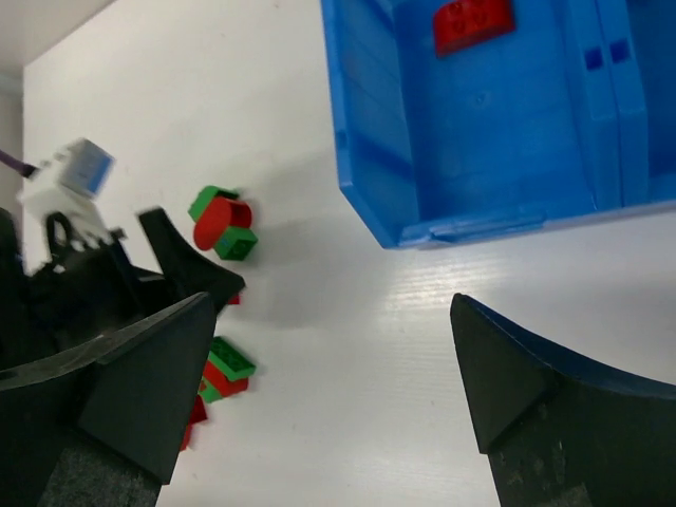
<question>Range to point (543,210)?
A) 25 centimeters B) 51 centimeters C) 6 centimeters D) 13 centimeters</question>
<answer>A) 25 centimeters</answer>
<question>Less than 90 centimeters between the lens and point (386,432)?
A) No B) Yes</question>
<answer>B) Yes</answer>
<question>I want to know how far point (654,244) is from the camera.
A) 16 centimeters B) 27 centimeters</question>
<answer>B) 27 centimeters</answer>
